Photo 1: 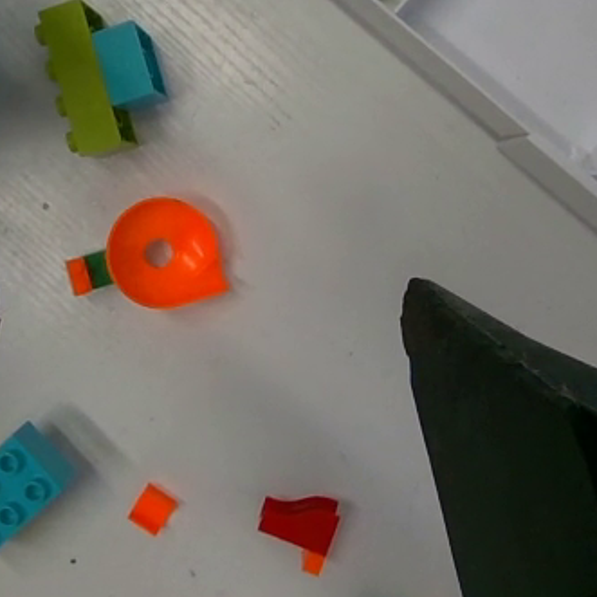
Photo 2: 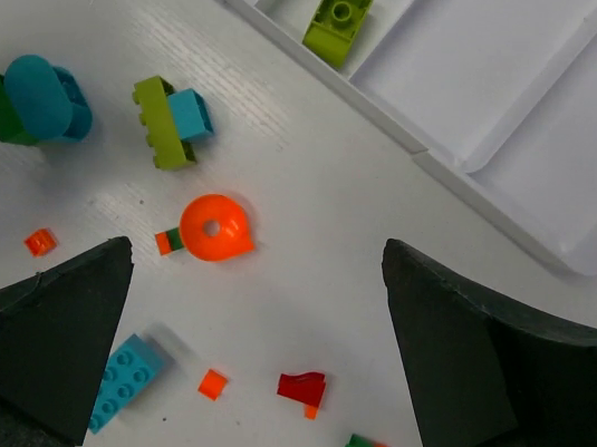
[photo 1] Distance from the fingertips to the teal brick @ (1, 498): 8.0 inches.
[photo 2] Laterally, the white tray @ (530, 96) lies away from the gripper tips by 7.3 inches to the right.
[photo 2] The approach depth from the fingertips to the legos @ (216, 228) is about 4.1 inches.
